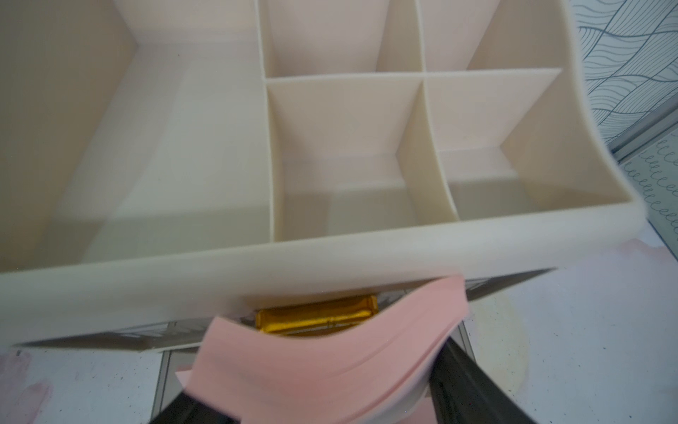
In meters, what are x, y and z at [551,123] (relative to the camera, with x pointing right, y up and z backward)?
(0.081, 0.029, -0.088)

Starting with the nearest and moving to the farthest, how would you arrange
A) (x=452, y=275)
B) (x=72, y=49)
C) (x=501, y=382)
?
(x=452, y=275), (x=72, y=49), (x=501, y=382)

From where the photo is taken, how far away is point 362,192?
96mm

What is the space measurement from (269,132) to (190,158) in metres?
0.043

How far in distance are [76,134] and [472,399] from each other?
15.9 centimetres

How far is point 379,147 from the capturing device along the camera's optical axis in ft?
0.331

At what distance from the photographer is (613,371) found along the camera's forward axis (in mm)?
277

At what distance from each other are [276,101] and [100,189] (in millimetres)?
74

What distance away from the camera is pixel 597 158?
7.6cm

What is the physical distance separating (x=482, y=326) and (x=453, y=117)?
0.294 metres

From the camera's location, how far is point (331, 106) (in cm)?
8.5

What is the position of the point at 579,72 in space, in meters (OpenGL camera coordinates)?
(0.084, 0.043, -0.081)

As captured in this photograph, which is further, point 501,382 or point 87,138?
point 501,382

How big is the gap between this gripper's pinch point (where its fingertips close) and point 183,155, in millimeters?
94

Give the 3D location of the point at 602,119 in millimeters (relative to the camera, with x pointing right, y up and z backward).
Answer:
(481, 147, -425)

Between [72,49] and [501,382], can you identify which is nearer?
[72,49]

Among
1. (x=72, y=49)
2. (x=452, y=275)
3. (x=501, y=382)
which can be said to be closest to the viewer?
(x=452, y=275)

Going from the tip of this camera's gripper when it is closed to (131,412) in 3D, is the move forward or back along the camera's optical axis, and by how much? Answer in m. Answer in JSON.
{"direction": "forward", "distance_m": 0.142}

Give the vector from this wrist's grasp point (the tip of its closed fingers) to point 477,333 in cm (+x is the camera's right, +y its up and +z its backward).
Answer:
(17.3, -9.2, -19.3)

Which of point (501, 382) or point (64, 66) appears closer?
point (64, 66)

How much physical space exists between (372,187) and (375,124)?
2.3 centimetres

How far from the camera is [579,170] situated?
80 millimetres

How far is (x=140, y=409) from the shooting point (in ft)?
0.783

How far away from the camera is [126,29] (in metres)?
0.117

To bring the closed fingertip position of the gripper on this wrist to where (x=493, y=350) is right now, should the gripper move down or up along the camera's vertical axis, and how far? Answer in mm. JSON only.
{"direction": "down", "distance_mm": 107}

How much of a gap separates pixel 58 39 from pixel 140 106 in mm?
28

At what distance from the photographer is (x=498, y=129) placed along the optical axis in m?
0.101
